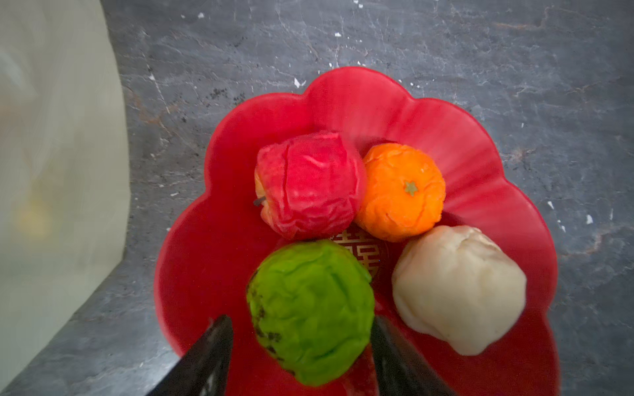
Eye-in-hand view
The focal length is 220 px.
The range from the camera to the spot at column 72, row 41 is eight inches.
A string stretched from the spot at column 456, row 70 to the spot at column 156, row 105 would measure twelve inches.
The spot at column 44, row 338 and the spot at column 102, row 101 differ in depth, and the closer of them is the spot at column 44, row 338.
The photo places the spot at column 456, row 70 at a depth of ten inches.
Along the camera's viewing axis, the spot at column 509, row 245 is seven inches out.
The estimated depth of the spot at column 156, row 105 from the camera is seven inches.
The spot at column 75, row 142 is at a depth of seven inches.
